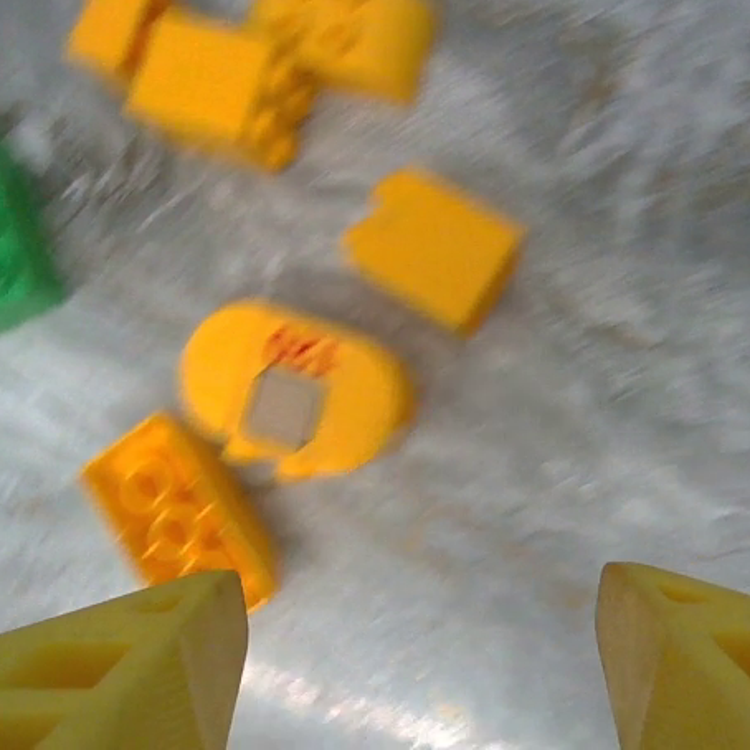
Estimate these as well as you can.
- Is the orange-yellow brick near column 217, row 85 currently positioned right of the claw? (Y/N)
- N
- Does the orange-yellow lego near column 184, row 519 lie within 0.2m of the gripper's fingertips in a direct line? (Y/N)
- Y
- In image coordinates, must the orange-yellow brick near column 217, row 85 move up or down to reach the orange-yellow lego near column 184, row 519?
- Down
